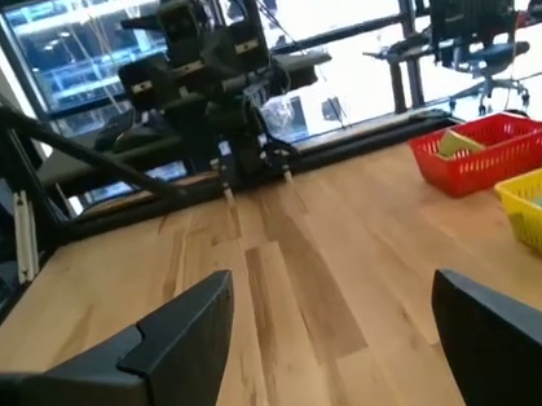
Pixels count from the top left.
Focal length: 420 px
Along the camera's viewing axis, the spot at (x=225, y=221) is 64 centimetres out.
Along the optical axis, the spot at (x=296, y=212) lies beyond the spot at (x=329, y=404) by 31 centimetres.
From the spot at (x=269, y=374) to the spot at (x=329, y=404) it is 6 centimetres.
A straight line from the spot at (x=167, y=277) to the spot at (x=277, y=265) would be 15 centimetres long.
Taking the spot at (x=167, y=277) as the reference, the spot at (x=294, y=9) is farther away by 291 centimetres.
